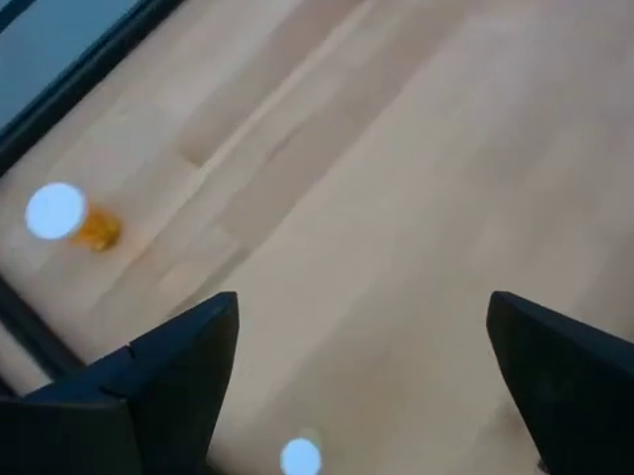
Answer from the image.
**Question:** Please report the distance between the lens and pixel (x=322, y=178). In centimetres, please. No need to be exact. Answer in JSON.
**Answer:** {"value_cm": 40}

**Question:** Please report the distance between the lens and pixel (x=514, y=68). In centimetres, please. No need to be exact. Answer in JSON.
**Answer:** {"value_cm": 41}

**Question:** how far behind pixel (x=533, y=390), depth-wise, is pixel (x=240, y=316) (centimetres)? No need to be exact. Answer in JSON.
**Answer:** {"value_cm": 29}

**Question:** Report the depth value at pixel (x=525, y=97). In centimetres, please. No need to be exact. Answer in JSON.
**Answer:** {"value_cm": 40}

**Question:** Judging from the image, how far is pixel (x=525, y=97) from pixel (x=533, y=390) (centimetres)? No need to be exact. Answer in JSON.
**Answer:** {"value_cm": 38}

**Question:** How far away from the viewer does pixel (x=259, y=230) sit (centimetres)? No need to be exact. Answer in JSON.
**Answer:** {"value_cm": 39}

